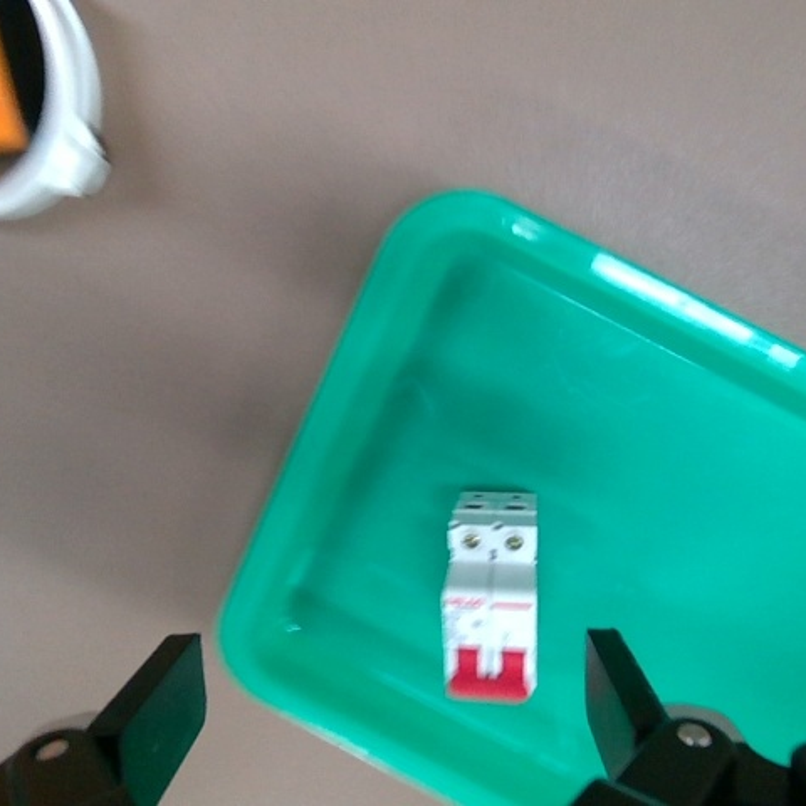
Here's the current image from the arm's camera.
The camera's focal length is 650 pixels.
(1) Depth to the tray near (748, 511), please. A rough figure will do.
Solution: ~29 cm.
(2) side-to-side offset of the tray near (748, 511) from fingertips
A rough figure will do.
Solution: 15 cm right.
